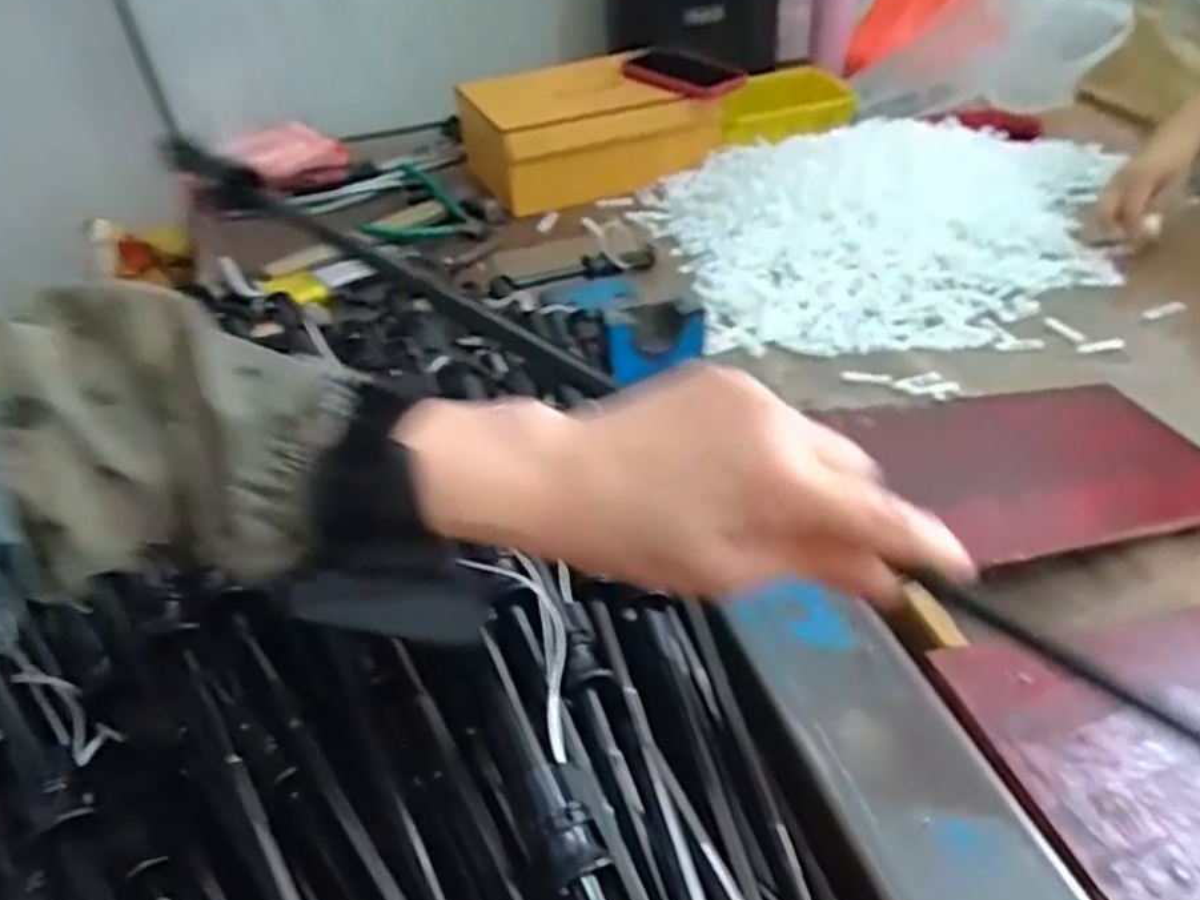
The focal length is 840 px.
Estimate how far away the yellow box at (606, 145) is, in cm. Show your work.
Opposite edges: (462, 145), (725, 95)
Real size ≈ 33.0 cm
Apparent size = √((725 − 462)² + (145 − 95)²) = 268 px
Depth = focal length × real size / apparent size = 840 × 33.0 / 268 = 103.4 cm
